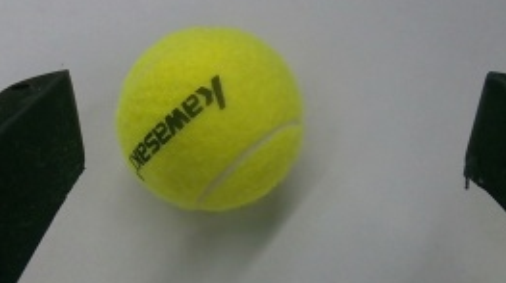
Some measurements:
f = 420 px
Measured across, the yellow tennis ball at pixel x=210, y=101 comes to 6 cm.
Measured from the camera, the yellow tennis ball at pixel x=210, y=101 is 12 cm away.
